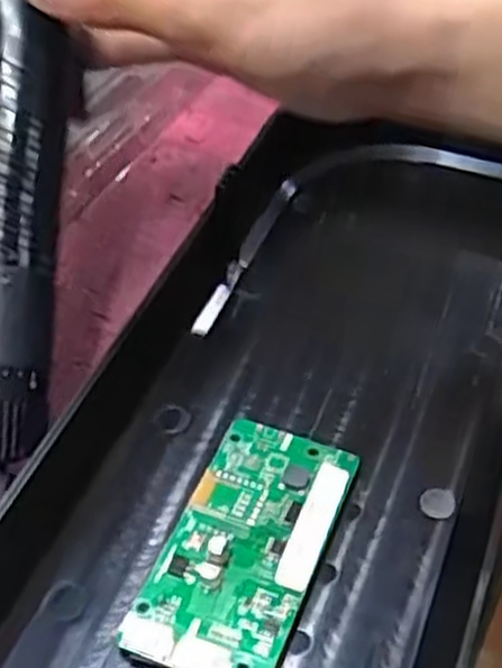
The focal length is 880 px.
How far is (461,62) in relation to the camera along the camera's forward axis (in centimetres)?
27.1

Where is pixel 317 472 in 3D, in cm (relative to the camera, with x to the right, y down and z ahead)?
(2.3, 4.8, 30.0)

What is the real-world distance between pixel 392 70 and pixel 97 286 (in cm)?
16.7

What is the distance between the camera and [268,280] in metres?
0.372

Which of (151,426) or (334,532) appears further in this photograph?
(151,426)

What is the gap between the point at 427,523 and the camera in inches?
11.52

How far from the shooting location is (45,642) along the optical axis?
26.4 centimetres

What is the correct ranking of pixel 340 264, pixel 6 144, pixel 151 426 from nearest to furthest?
pixel 6 144, pixel 151 426, pixel 340 264

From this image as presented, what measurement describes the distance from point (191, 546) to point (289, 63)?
0.151m

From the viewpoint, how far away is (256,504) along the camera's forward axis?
0.291 meters

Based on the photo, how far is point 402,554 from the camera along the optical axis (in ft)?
0.939

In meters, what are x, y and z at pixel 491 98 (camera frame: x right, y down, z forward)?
(0.077, -0.075, 0.286)

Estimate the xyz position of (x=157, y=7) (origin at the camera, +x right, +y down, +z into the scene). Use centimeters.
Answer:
(-2.6, -9.3, 26.2)

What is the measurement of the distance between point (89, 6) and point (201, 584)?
0.178 meters

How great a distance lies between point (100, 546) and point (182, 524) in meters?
0.028

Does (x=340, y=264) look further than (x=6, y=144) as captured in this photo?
Yes

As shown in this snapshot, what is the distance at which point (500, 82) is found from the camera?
0.921ft

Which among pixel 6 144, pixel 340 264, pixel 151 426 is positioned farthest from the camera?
pixel 340 264

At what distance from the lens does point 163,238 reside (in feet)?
1.327

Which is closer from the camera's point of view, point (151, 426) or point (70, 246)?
point (151, 426)

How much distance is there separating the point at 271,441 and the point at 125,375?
0.066 metres

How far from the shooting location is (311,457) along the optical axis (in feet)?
0.998
